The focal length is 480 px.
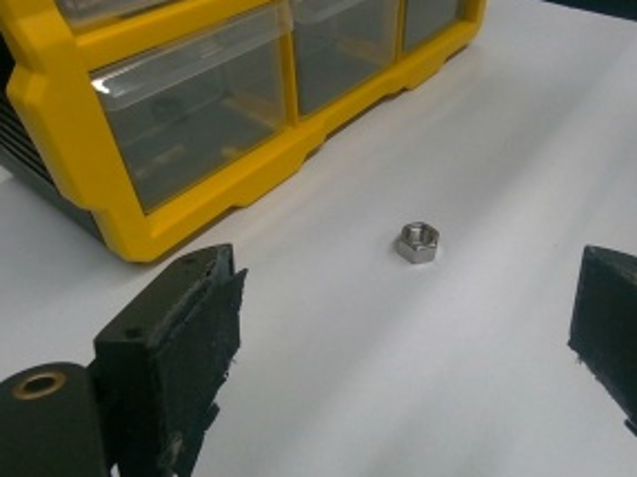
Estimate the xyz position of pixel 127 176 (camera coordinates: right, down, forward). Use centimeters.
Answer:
(-8.6, -2.8, 22.9)

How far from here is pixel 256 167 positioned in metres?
0.296

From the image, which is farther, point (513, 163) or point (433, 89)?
point (433, 89)

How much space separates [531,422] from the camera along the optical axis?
0.198 metres

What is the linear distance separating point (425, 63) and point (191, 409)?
1.259 ft

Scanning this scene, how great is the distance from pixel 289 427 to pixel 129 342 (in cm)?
15.2

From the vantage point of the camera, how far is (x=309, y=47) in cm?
30.2

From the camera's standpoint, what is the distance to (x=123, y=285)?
264 millimetres

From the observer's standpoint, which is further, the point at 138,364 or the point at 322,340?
the point at 322,340

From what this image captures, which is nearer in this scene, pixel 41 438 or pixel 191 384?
pixel 41 438

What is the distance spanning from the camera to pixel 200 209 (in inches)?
10.84

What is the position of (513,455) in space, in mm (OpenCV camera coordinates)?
(80, 89, 189)

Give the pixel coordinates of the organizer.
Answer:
(61, 100)

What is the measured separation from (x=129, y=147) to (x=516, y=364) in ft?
0.685

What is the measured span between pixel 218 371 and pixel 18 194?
0.292 metres

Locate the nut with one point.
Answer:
(416, 242)

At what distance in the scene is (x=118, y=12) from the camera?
0.669 ft

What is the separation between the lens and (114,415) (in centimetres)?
6.7

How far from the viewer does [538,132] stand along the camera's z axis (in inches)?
13.89
